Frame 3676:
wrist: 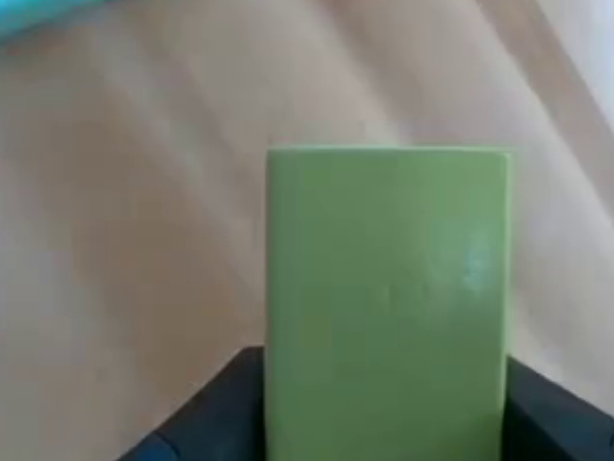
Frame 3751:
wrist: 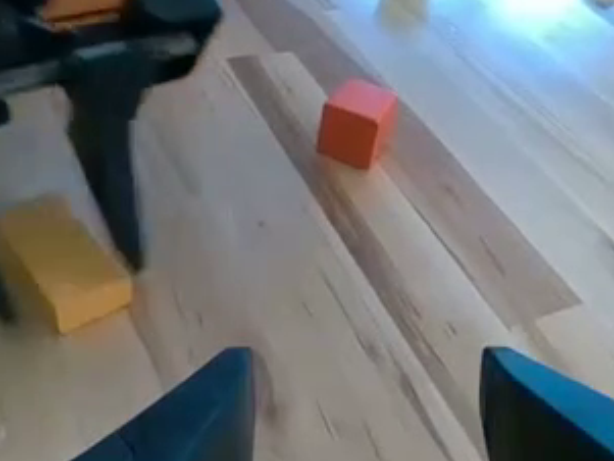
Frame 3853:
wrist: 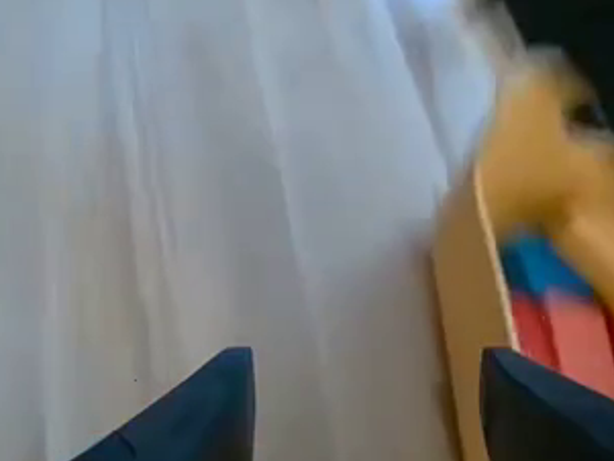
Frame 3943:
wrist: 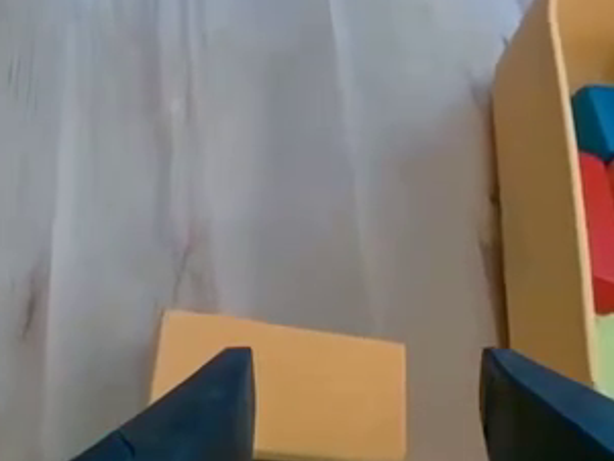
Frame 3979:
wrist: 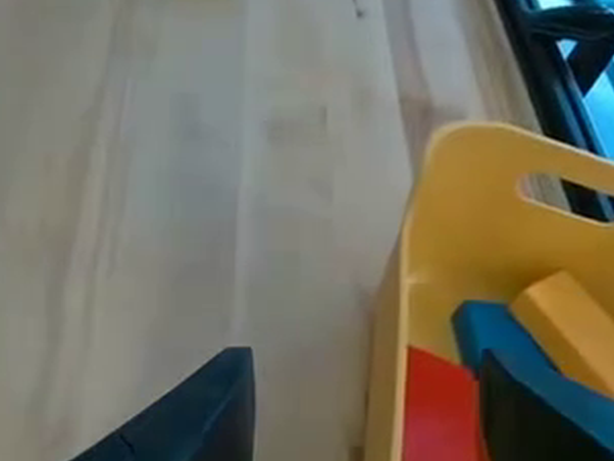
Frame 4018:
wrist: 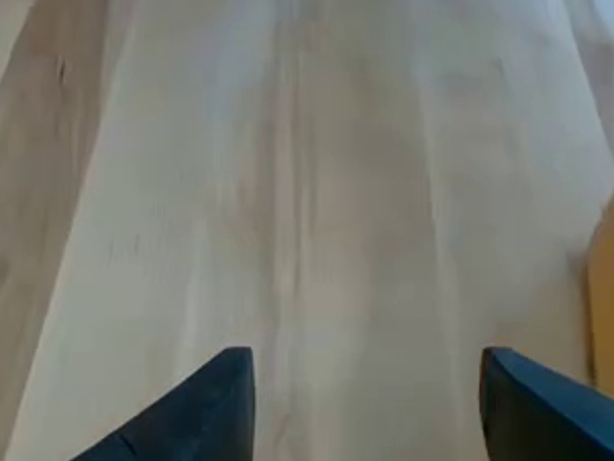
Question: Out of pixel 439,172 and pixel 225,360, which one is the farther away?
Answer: pixel 439,172

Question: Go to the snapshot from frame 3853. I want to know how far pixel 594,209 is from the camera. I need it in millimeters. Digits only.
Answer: 293

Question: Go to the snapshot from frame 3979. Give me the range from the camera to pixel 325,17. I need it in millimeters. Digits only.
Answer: 413

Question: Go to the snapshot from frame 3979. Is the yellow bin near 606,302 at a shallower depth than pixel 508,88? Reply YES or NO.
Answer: YES

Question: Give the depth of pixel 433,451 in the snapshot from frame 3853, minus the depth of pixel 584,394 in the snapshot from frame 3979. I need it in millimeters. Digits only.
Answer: 146

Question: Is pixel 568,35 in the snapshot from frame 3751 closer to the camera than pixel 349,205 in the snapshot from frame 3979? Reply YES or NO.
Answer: NO

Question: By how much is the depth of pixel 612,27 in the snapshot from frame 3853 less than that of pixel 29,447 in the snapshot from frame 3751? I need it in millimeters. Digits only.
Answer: 80

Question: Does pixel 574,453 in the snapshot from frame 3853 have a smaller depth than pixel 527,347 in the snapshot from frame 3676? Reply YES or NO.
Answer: YES

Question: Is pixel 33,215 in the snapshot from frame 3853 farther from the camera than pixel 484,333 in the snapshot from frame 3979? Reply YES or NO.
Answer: NO

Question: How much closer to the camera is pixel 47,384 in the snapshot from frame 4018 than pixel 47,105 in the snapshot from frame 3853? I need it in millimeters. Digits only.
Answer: 51

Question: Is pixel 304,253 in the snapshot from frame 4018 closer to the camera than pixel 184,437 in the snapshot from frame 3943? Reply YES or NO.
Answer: NO

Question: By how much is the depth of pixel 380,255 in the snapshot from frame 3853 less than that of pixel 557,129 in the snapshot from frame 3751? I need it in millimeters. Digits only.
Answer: 120

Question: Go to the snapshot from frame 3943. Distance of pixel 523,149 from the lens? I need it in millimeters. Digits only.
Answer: 212

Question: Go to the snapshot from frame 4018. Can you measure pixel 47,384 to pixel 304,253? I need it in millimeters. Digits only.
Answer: 98

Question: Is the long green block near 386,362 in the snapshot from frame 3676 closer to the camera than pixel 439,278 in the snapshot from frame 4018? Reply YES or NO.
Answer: YES

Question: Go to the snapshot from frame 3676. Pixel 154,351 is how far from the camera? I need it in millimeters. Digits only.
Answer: 153

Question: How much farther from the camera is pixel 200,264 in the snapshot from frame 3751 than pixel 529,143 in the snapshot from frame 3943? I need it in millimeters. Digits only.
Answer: 68

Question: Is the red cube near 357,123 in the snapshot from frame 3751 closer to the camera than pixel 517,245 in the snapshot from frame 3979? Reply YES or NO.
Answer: NO

